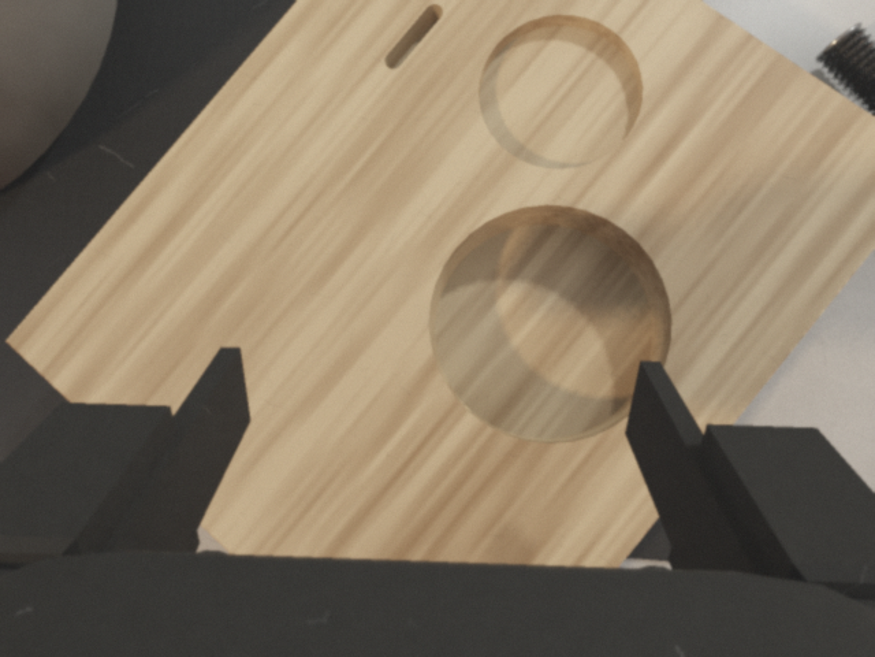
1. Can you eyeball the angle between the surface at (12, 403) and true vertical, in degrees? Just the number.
90
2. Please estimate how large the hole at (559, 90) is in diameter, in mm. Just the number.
36
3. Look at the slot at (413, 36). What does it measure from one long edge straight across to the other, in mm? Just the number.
4
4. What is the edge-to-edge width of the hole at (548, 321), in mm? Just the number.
51
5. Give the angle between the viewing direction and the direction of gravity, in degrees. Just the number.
8
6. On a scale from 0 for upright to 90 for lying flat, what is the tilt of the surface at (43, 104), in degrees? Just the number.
13
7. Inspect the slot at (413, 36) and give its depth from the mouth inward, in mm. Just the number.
6
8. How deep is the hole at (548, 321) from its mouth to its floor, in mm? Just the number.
15
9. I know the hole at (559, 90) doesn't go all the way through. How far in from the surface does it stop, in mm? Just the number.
4
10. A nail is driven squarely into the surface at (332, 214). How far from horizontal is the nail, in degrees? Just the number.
90
